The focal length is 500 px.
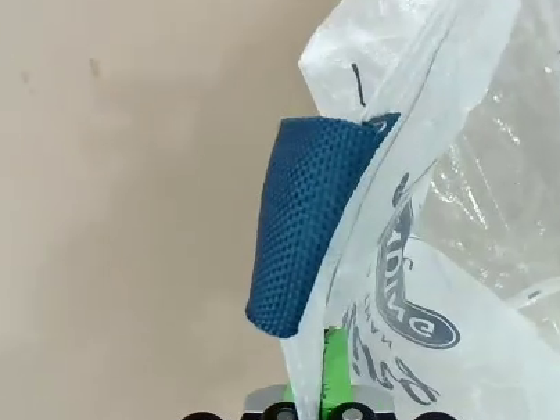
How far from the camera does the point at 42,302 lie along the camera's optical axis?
380 mm

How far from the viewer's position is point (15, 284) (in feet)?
1.232

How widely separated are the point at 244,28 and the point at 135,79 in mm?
86

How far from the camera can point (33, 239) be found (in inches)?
14.48

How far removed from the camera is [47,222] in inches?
14.40

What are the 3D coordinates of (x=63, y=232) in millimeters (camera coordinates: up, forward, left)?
(-17, 368, 169)

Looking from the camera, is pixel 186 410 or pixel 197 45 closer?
pixel 197 45

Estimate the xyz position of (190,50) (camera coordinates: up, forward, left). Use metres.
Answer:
(0.112, 0.342, 0.065)

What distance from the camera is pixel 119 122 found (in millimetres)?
352

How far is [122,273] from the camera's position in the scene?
1.236ft

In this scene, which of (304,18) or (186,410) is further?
(186,410)

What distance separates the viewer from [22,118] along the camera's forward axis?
347mm

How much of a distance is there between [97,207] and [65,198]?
27 millimetres

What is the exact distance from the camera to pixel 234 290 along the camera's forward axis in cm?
38.3

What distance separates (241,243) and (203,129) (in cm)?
8.8

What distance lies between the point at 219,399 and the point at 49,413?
0.537 ft

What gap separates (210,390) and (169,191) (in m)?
0.169

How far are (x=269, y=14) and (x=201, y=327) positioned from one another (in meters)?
0.242

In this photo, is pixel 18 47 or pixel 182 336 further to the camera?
pixel 182 336

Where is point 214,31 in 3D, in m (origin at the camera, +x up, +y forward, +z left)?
(0.126, 0.340, 0.048)

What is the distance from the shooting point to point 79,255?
0.372m
